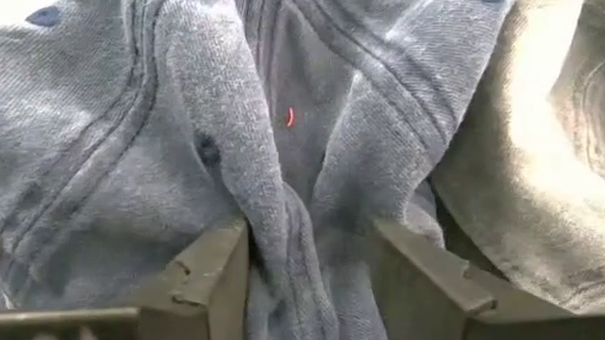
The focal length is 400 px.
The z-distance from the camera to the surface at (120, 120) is 10.5 cm.
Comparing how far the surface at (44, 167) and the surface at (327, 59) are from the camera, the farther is the surface at (327, 59).
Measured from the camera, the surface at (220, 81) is 9.9 cm away.
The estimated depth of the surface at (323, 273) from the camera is 11.6 cm.
